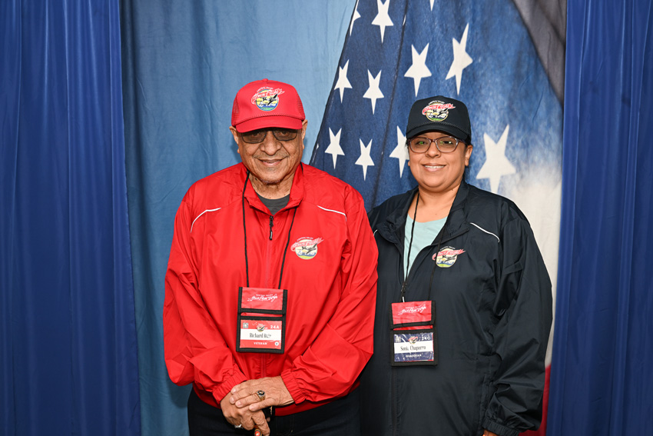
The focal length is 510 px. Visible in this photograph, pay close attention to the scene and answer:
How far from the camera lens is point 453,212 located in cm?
172

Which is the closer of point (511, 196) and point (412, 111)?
point (412, 111)

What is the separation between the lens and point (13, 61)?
2162mm

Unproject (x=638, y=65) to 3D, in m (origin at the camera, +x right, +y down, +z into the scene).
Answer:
(1.20, -0.59, 1.96)

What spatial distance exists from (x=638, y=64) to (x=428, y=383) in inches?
57.6

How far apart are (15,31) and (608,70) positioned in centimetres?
244

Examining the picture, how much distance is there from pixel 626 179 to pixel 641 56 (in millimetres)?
474

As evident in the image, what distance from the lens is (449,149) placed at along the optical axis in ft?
5.73

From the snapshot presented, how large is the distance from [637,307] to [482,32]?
1.27 metres

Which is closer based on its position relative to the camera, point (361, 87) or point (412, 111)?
point (412, 111)

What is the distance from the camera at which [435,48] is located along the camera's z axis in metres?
2.17

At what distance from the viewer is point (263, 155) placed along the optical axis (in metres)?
1.62

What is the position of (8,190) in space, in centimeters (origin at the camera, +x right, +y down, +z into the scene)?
(-137, -12, 218)

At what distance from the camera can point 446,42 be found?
216 cm

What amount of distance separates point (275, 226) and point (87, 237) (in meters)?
1.05

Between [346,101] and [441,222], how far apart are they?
2.70ft

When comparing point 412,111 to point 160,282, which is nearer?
point 412,111

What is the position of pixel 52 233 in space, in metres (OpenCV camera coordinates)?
(-1.19, 0.07, 2.21)

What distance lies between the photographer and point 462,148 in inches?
69.7

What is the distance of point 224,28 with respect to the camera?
2.30m

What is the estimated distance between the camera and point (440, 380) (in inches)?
63.8
